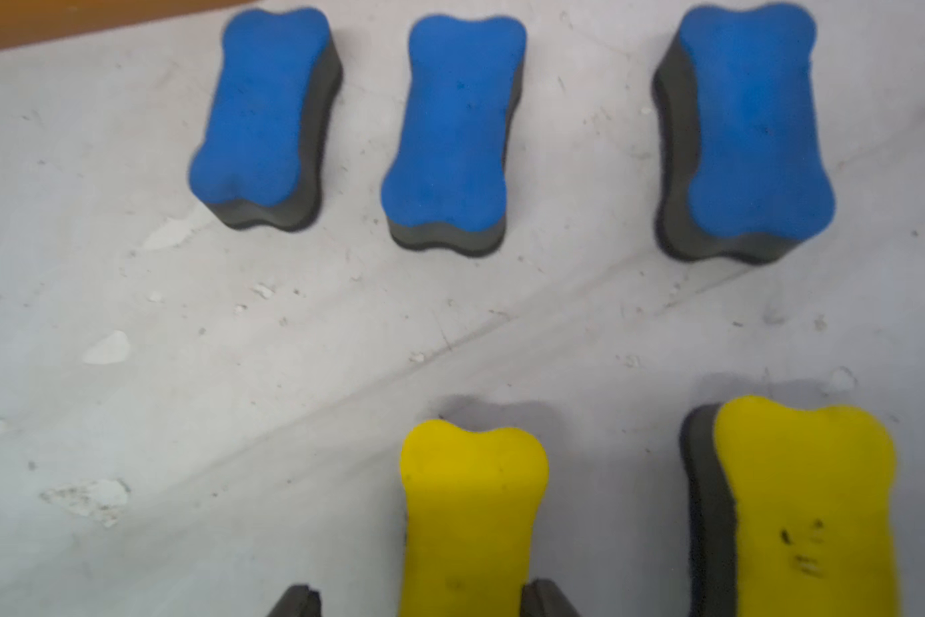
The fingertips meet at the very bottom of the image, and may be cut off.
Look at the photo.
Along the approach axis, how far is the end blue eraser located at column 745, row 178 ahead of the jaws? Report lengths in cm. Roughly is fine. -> Approx. 7 centimetres.
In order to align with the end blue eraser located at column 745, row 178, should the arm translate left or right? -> Right.
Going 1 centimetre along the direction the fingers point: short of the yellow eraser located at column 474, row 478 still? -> Yes.
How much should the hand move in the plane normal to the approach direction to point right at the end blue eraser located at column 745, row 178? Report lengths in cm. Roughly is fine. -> Right: 9 centimetres / up: 7 centimetres.
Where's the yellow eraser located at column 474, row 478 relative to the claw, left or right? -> Right.
